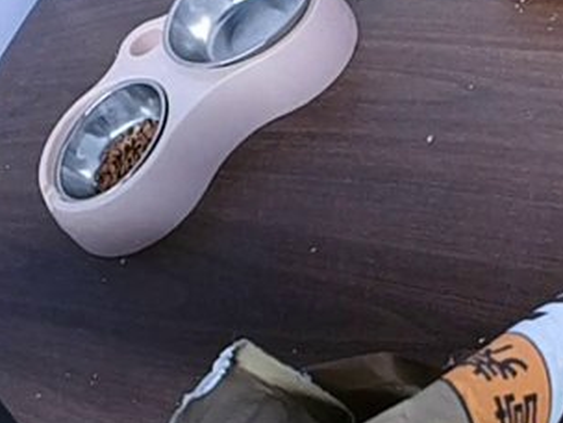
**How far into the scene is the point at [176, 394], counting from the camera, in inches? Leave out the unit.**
16.0

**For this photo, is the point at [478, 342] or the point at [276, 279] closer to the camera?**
point at [478, 342]

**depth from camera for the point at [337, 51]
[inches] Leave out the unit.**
19.3

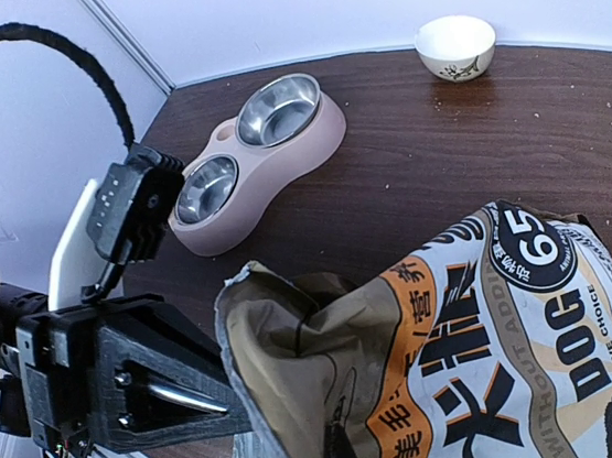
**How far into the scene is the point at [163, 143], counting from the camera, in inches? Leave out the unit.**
28.8

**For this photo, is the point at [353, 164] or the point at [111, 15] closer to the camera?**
point at [353, 164]

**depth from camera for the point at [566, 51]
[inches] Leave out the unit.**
17.0

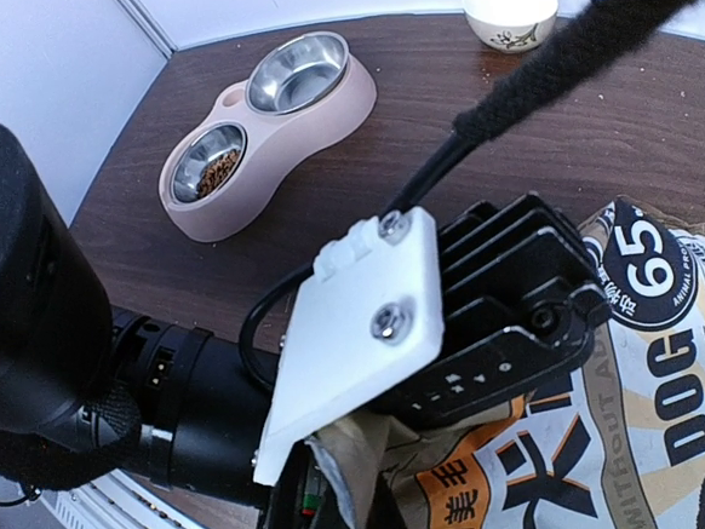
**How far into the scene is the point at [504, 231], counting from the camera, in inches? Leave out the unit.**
2.5

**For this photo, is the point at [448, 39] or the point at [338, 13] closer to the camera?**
point at [448, 39]

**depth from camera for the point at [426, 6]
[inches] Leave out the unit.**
20.9

